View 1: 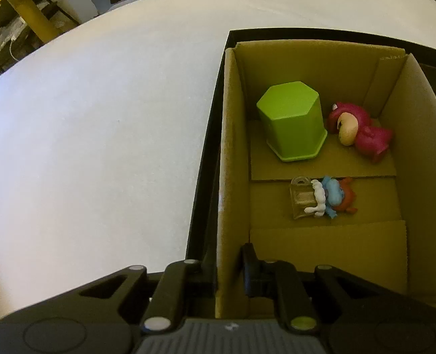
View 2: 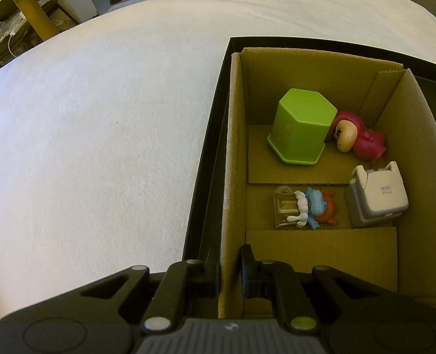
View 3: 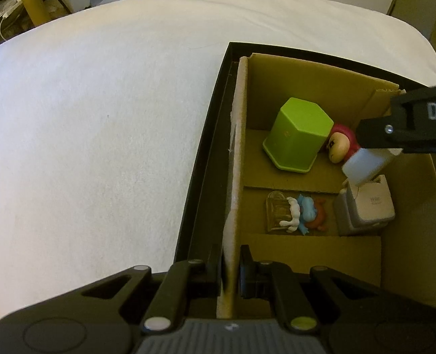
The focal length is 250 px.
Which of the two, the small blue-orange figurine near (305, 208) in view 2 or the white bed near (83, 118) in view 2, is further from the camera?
The white bed

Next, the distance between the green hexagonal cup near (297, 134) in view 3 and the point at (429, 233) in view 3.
5.0 inches

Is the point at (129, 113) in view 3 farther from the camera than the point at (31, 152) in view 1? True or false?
False

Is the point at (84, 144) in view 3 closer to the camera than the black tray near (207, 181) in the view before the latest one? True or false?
False

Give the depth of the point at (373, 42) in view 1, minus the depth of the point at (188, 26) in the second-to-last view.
-4.7 inches

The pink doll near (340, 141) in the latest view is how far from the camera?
8.1 inches

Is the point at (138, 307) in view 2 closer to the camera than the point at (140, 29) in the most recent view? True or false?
True

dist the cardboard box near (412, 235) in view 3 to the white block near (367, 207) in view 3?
1.8 inches

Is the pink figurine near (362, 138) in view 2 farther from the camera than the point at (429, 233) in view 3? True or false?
True

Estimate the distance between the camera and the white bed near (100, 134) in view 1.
11.6 inches

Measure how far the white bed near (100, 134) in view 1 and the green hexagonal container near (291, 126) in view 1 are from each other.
9.4 inches

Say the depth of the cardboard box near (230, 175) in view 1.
5.1 inches

